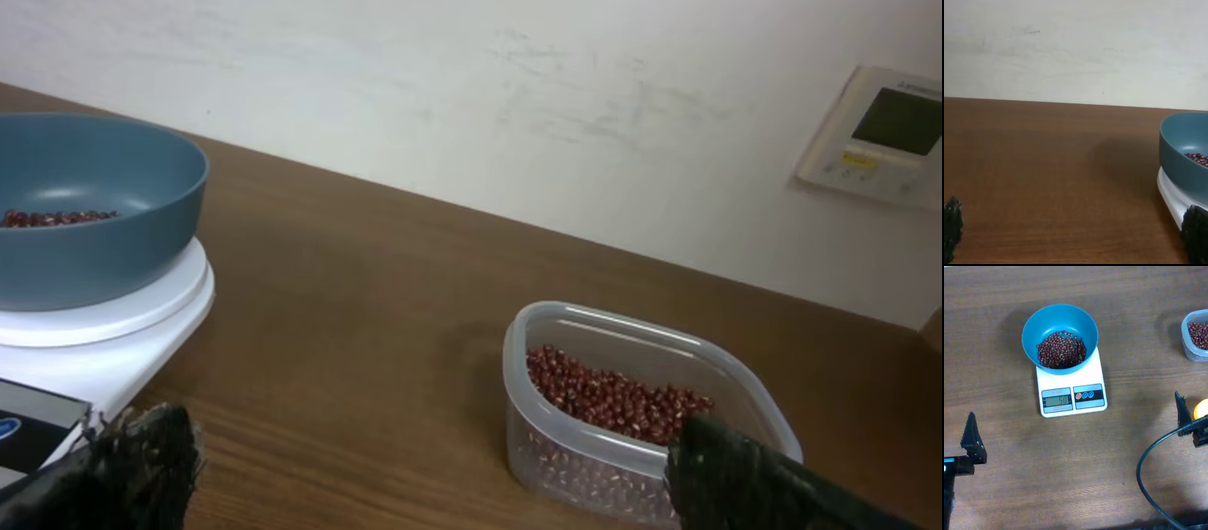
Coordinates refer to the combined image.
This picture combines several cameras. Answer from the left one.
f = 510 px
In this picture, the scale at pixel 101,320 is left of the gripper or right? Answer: left
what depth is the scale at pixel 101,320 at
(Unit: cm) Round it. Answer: 28
